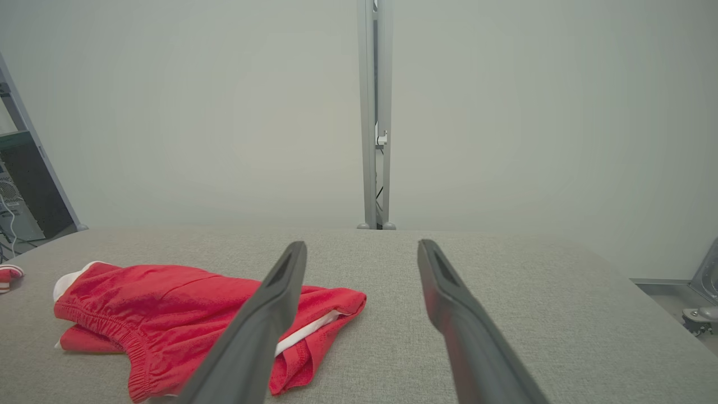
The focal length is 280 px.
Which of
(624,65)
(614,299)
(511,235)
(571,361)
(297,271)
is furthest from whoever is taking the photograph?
(624,65)

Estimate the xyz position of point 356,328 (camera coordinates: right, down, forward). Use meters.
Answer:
(-0.002, 0.110, 0.290)

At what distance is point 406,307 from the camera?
31.6cm

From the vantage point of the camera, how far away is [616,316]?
0.303 meters

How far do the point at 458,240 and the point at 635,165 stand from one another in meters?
0.586

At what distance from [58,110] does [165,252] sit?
0.704m

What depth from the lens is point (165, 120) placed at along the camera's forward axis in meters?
0.736

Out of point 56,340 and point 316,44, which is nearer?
point 56,340

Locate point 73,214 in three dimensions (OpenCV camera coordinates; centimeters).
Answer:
(-95.6, -3.1, 89.5)

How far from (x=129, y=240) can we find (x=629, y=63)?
3.602 ft

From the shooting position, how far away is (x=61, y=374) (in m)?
0.253

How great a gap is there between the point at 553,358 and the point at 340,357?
0.202 m

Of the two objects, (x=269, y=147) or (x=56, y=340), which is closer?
(x=56, y=340)

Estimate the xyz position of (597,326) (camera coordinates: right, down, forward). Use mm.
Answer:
(260, 112, 289)

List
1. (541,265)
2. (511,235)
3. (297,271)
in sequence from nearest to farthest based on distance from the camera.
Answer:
(297,271)
(541,265)
(511,235)

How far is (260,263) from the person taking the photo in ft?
1.335

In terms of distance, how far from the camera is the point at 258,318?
2.81 inches

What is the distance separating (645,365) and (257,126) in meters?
0.820

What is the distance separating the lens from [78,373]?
25.4cm

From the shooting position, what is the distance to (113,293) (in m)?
0.270

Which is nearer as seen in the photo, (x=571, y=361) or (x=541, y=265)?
(x=571, y=361)

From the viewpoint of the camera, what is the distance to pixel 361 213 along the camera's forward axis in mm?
816

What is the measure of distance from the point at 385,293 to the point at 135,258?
1.336 ft
